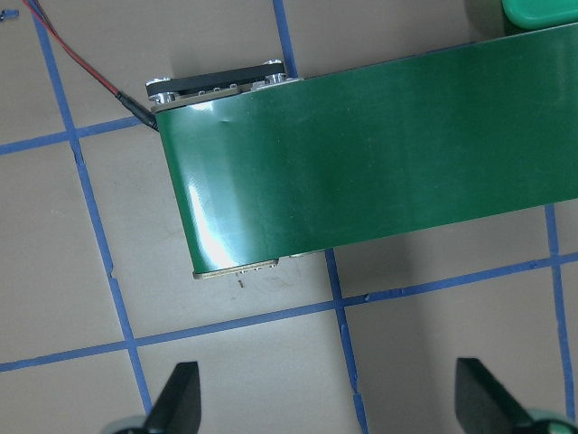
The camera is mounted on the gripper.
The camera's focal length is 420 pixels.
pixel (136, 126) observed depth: 43.7 cm
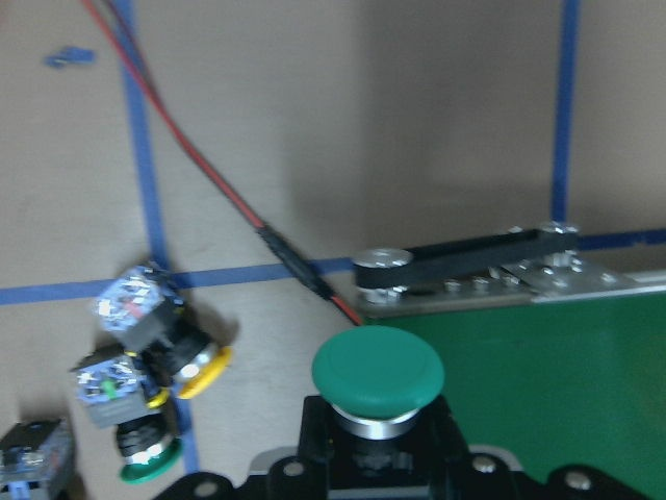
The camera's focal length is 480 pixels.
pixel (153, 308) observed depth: 26.0 cm
